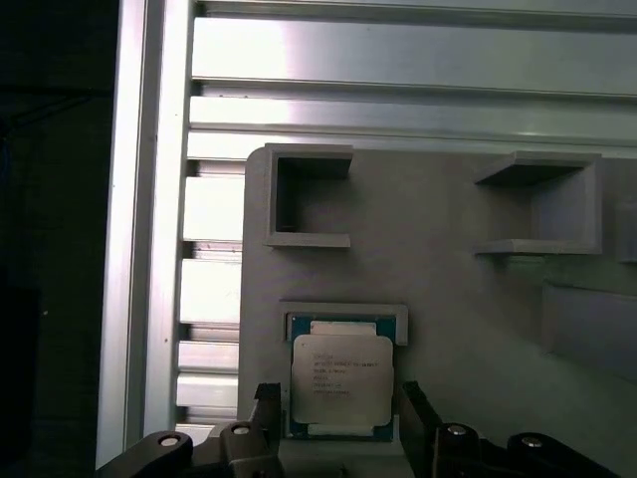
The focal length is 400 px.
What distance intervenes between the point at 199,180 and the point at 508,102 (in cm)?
15.8

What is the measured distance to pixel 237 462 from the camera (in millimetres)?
91

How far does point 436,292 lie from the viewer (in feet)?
0.60

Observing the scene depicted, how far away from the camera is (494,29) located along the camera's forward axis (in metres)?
0.20

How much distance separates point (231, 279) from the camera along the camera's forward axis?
7.57 inches

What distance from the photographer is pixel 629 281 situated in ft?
0.60

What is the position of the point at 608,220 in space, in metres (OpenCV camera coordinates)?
(0.138, -0.011, 0.185)

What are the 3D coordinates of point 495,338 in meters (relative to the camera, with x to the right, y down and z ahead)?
(0.084, 0.044, 0.184)

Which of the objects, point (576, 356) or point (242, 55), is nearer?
point (576, 356)

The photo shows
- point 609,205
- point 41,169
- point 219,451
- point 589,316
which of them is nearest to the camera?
point 219,451

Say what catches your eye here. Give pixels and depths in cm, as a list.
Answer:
- grey fixture (448, 288): 18.4 cm
- cpu (341, 383): 16.8 cm

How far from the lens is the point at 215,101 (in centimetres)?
19.6

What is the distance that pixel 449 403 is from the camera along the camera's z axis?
183 mm

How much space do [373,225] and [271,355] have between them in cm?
7.7

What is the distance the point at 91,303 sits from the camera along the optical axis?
103.2cm

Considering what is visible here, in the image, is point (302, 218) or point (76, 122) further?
point (76, 122)

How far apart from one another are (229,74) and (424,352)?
6.46 inches

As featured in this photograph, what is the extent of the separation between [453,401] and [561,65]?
6.80 inches
